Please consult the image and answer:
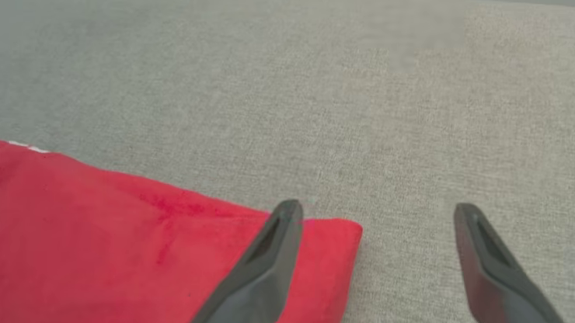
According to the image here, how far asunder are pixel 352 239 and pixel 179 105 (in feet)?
0.591

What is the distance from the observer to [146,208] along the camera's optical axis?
0.723 feet

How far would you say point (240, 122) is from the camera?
277mm

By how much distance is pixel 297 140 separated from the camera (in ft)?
0.841

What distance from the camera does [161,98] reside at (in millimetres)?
312

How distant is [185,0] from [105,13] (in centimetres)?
8.1

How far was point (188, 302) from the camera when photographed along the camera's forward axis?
0.176 meters

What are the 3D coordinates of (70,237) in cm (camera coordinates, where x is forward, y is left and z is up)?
(20.6, 10.5, -3.8)

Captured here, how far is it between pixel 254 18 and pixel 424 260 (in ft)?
0.926

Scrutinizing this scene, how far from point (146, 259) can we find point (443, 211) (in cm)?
15.4

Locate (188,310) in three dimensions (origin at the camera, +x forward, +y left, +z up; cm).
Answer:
(17.3, 4.2, -6.5)

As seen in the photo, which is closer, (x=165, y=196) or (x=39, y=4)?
(x=165, y=196)

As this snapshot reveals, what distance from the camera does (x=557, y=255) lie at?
0.566 feet

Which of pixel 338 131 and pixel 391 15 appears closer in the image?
pixel 338 131

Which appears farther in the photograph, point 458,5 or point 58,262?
point 458,5

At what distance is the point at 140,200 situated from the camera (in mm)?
226

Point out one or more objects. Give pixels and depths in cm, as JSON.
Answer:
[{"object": "garment", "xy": [61, 287], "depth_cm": 18.9}]

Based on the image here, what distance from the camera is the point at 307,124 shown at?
264mm
